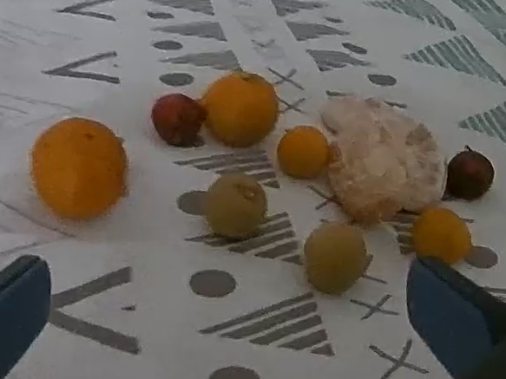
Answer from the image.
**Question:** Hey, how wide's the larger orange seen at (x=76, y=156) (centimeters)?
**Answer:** 3.9 cm

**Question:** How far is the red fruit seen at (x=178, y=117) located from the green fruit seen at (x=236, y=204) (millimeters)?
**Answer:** 67 mm

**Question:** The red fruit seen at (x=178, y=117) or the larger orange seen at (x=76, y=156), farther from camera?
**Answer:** the red fruit

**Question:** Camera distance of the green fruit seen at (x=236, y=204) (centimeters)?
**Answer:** 26.5 cm

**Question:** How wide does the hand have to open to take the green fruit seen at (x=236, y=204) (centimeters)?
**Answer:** 2.5 cm

